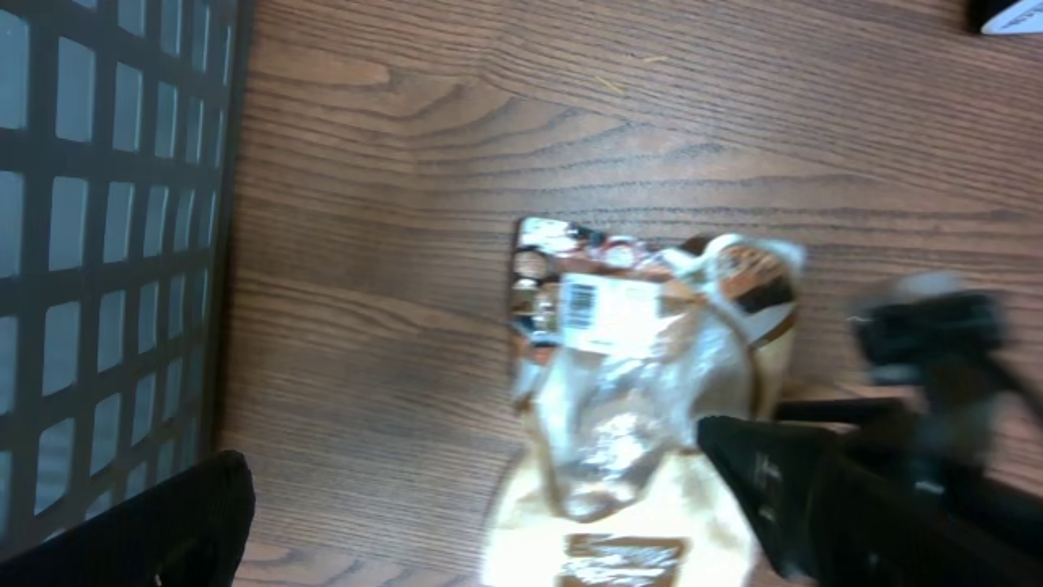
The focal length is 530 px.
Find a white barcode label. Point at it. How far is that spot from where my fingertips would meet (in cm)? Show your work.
Where the fingertips would meet: at (519, 483), depth ≈ 9.5 cm
White barcode label: at (607, 304), depth ≈ 29.2 cm
Ahead = object depth - fingertip depth = 29.2 - 9.5 = 19.7 cm
Right of the fingertips ≈ 4.6 cm
Down from the fingertips ≈ -2.9 cm
Total distance = √(ahead² + right² + down²) = √(19.7² + 4.6² + (-2.9)²) = 20.4 cm
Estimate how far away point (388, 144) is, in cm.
28.8
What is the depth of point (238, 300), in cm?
29.6
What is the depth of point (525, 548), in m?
0.322
